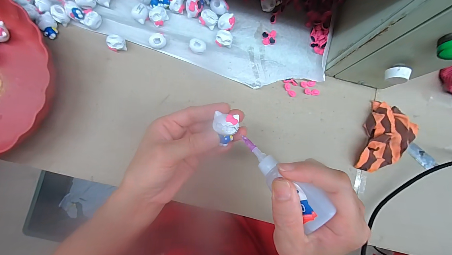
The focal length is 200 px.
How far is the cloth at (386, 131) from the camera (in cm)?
32.3
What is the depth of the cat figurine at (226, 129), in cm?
20.0
